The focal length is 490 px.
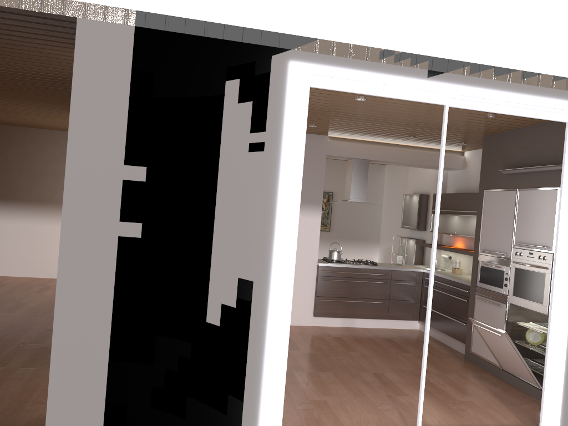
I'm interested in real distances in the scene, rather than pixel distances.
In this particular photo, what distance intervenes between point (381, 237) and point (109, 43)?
26.0ft

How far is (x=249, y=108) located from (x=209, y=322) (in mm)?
1433

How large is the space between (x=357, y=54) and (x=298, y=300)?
13.9 feet

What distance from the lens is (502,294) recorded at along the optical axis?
5375 mm

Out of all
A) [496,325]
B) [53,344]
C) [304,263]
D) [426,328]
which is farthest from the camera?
[304,263]

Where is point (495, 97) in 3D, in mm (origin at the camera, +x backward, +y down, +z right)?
(-3617, -850, 1552)

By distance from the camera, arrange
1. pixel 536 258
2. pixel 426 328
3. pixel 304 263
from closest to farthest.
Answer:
pixel 426 328
pixel 536 258
pixel 304 263

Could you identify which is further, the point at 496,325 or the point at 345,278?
the point at 345,278

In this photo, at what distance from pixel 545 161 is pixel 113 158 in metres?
4.07

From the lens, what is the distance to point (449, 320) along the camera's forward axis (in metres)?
6.42

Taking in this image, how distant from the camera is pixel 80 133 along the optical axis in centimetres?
305

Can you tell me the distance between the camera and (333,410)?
160 inches

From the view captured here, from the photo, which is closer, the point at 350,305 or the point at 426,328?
the point at 426,328

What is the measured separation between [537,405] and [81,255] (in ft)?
13.8

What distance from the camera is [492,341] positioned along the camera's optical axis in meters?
5.03

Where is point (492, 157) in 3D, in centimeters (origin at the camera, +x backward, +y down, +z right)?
(-573, -64, 243)

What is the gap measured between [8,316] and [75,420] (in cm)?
374

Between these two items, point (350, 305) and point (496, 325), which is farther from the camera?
point (350, 305)

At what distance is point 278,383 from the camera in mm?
3374

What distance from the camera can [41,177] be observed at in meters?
8.92

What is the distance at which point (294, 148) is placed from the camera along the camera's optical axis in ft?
11.0

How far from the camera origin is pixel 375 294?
7.06 meters

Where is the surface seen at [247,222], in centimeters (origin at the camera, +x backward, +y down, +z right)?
(-327, 6, -24)
